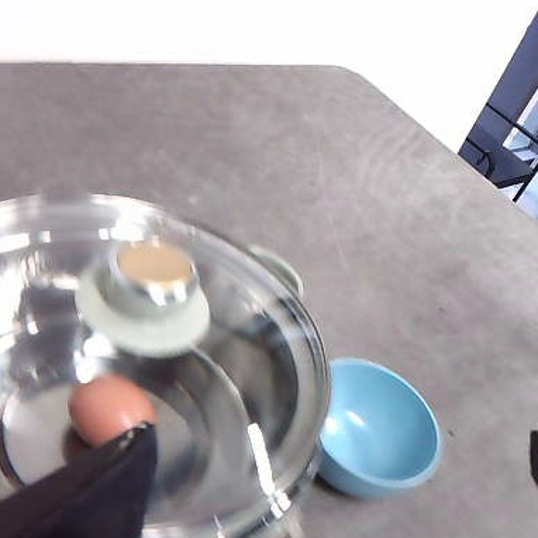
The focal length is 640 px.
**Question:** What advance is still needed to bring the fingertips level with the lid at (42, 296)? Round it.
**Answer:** About 28 cm.

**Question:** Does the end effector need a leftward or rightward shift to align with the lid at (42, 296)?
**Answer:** Left for the lid at (42, 296).

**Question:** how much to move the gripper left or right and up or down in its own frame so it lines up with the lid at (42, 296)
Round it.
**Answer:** It's 20 cm to the left and 7 cm down.

